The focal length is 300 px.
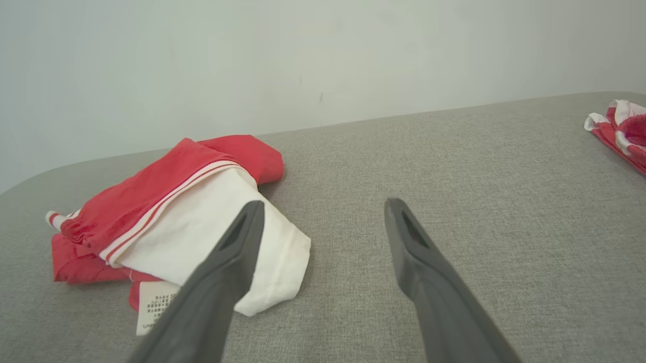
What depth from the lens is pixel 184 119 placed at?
677 millimetres

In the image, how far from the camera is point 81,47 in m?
0.630

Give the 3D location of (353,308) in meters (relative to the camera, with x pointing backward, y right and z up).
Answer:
(-0.177, 0.019, -0.078)

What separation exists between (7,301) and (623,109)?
59.1 cm

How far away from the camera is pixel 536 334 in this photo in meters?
0.141

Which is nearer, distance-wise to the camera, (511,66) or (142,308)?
(142,308)

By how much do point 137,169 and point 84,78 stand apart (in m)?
0.405

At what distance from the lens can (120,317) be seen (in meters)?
0.209

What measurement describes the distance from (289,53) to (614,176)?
52.1 cm

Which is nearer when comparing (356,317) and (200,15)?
(356,317)

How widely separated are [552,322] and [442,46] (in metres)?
0.506

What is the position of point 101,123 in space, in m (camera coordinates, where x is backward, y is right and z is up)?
(-0.713, -0.520, 0.137)

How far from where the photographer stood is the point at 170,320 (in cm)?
6.4

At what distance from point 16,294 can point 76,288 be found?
67mm

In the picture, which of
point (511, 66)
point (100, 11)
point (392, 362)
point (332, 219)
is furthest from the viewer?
point (100, 11)

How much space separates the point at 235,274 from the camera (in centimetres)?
8.3

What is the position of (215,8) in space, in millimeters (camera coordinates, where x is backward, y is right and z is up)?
(-558, -194, 314)

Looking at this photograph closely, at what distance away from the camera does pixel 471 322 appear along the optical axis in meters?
0.062

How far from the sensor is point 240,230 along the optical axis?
9.6 centimetres

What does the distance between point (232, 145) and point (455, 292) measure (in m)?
0.282

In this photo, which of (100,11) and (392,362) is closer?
(392,362)

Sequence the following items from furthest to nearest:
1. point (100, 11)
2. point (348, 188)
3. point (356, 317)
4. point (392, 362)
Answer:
point (100, 11)
point (348, 188)
point (356, 317)
point (392, 362)

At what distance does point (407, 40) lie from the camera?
0.535 meters
